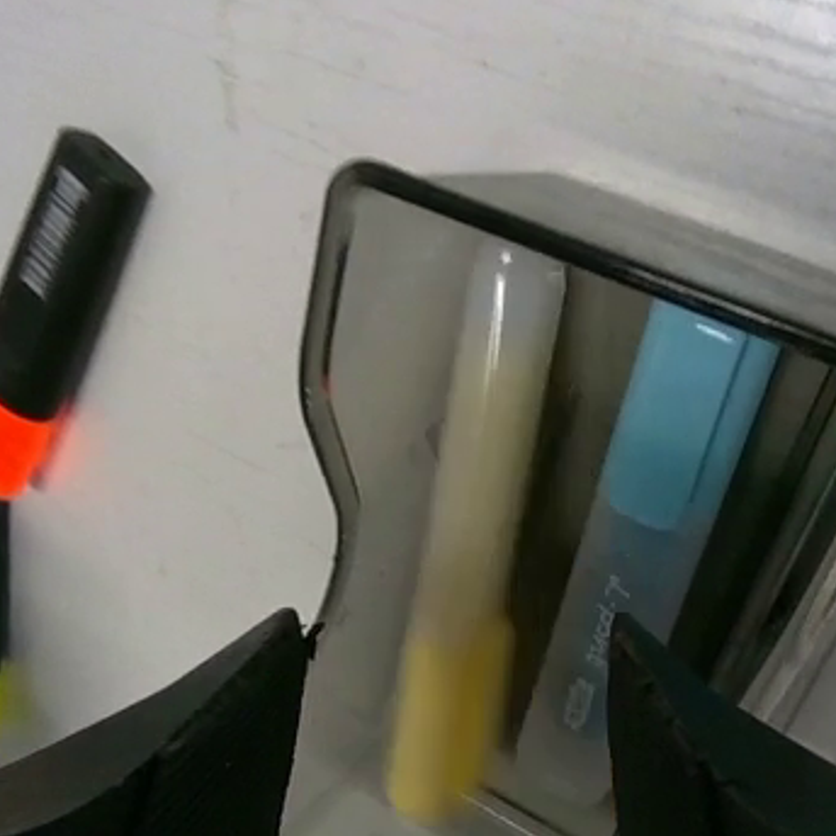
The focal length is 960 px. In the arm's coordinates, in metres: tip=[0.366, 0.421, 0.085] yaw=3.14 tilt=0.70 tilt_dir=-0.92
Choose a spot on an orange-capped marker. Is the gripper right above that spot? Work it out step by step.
Orange-capped marker: pixel (44, 322)
Where the gripper would land: (570, 542)
Error right in the image ≈ -0.143 m
Error up in the image ≈ 0.034 m
Image right, in the arm's axes = (cos(yaw), sin(yaw)) = (cos(3.14), sin(3.14)) = (-1.000, 0.002)
Image up, in the arm's axes = (-sin(yaw), cos(yaw)) = (-0.002, -1.000)
Move = error right * image right + error up * image up = -0.143 * (-1.000, 0.002) + 0.034 * (-0.002, -1.000) = (0.143, -0.034) m
Goal = tip + move = (0.366, 0.421) + (0.143, -0.034) = (0.509, 0.387) m
Distance to move = sqrt(0.143^2 + (-0.034)^2) = 0.147 m
Lined up (within 0.02 m)? 0.147 >= 0.02, so no
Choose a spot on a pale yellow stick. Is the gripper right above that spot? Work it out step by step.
Pale yellow stick: pixel (470, 538)
Where the gripper would land: (570, 542)
Error right in the image ≈ -0.021 m
Error up in the image ≈ -0.002 m
Image right, in the arm's axes = (cos(yaw), sin(yaw)) = (cos(3.14), sin(3.14)) = (-1.000, 0.002)
Image up, in the arm's axes = (-sin(yaw), cos(yaw)) = (-0.002, -1.000)
Move = error right * image right + error up * image up = -0.021 * (-1.000, 0.002) + (-0.002) * (-0.002, -1.000) = (0.021, 0.002) m
Goal = tip + move = (0.366, 0.421) + (0.021, 0.002) = (0.387, 0.423) m
Distance to move = sqrt(0.021^2 + 0.002^2) = 0.021 m
Lined up (within 0.02 m)? 0.021 >= 0.02, so no
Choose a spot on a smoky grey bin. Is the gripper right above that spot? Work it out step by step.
Smoky grey bin: pixel (322, 370)
Where the gripper would land: (570, 542)
Error right in the image ≈ -0.023 m
Error up in the image ≈ 0.040 m
Image right, in the arm's axes = (cos(yaw), sin(yaw)) = (cos(3.14), sin(3.14)) = (-1.000, 0.002)
Image up, in the arm's axes = (-sin(yaw), cos(yaw)) = (-0.002, -1.000)
Move = error right * image right + error up * image up = -0.023 * (-1.000, 0.002) + 0.040 * (-0.002, -1.000) = (0.023, -0.040) m
Goal = tip + move = (0.366, 0.421) + (0.023, -0.040) = (0.389, 0.381) m
Distance to move = sqrt(0.023^2 + (-0.040)^2) = 0.046 m
Lined up (within 0.02 m)? 0.046 >= 0.02, so no
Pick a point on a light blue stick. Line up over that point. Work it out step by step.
Light blue stick: pixel (679, 492)
Where the gripper would land: (570, 542)
Error right in the image ≈ 0.021 m
Error up in the image ≈ 0.015 m
Image right, in the arm's axes = (cos(yaw), sin(yaw)) = (cos(3.14), sin(3.14)) = (-1.000, 0.002)
Image up, in the arm's axes = (-sin(yaw), cos(yaw)) = (-0.002, -1.000)
Move = error right * image right + error up * image up = 0.021 * (-1.000, 0.002) + 0.015 * (-0.002, -1.000) = (-0.021, -0.015) m
Goal = tip + move = (0.366, 0.421) + (-0.021, -0.015) = (0.345, 0.406) m
Distance to move = sqrt((-0.021)^2 + (-0.015)^2) = 0.026 m
Lined up before moving (within 0.02 m)? 0.026 >= 0.02, so no
